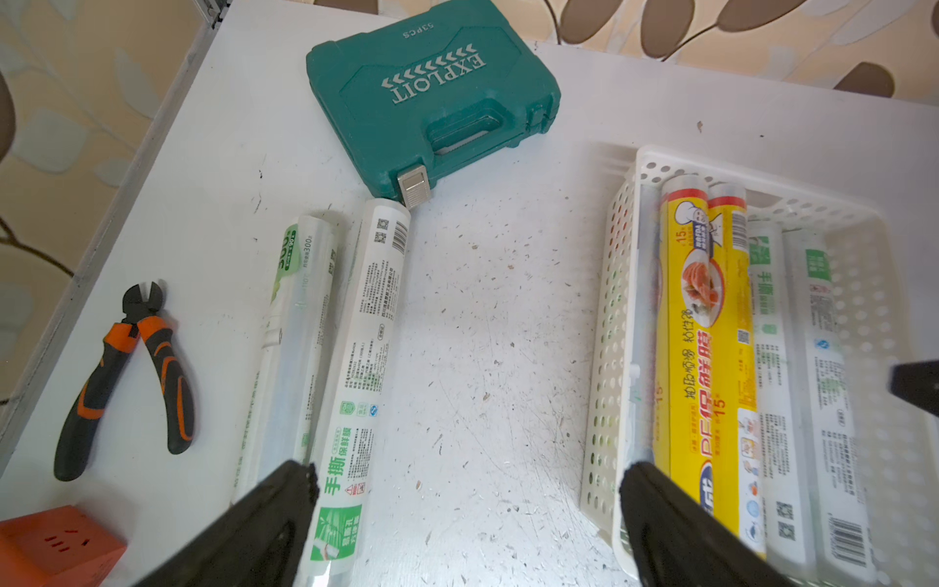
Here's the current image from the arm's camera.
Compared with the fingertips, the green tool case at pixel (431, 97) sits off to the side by 40 mm to the left.
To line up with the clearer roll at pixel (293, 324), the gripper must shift left.
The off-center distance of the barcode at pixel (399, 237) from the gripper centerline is 66 mm to the left.
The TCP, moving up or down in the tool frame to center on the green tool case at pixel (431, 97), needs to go 104 mm up.
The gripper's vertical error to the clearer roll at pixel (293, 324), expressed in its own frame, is 62 mm down.
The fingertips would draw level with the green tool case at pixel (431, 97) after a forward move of 344 mm.
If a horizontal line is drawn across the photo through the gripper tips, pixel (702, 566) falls below it.
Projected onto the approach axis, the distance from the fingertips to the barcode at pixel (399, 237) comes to 244 mm.
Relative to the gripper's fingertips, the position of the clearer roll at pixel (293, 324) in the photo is higher.
